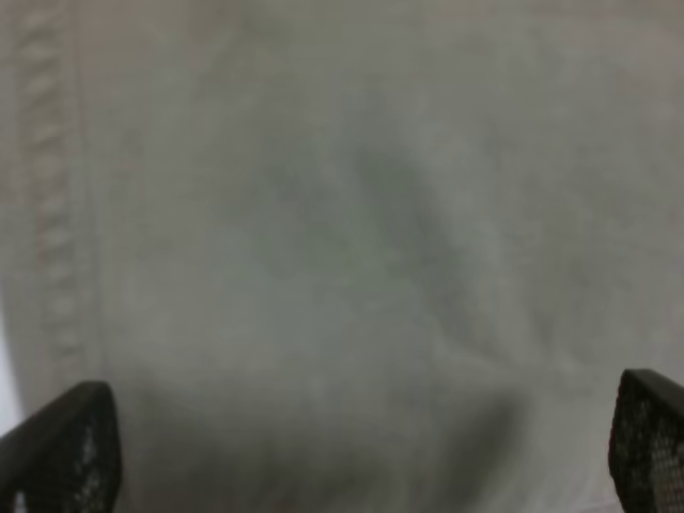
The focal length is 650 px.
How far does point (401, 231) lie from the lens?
5.98 inches

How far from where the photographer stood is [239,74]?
0.134 metres

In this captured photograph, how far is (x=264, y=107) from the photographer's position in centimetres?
13.7

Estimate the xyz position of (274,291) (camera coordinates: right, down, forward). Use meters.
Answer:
(-0.016, 0.008, 0.149)

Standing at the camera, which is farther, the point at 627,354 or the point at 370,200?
the point at 627,354

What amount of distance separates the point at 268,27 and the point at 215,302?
6.0 centimetres

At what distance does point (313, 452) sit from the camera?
160 mm

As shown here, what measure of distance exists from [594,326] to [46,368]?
13.5 centimetres

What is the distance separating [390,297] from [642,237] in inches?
2.77

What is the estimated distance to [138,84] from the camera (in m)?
0.130

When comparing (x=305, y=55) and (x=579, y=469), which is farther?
(x=579, y=469)

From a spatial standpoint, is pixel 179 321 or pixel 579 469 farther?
pixel 579 469

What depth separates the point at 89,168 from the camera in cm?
13.2

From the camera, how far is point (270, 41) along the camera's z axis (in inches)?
5.28

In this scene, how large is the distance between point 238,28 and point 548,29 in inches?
2.73

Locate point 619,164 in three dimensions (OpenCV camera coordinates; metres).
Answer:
(0.068, -0.023, 0.163)

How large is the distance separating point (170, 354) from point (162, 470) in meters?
0.028

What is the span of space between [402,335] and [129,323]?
6.3cm

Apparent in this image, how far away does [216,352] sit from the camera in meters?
0.149

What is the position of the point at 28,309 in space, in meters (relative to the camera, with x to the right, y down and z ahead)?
(-0.066, 0.011, 0.137)

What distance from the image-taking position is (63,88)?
0.413ft
